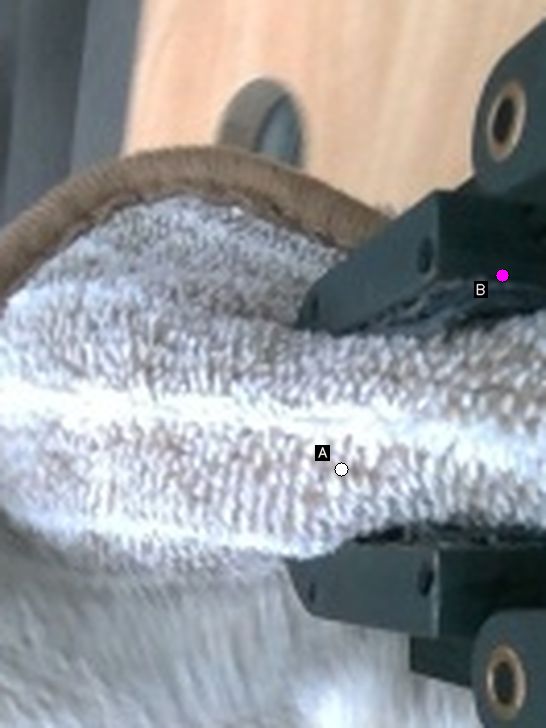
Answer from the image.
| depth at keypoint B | 7.9 cm. |
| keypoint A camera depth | 8.8 cm. |
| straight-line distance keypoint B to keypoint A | 2.4 cm. |
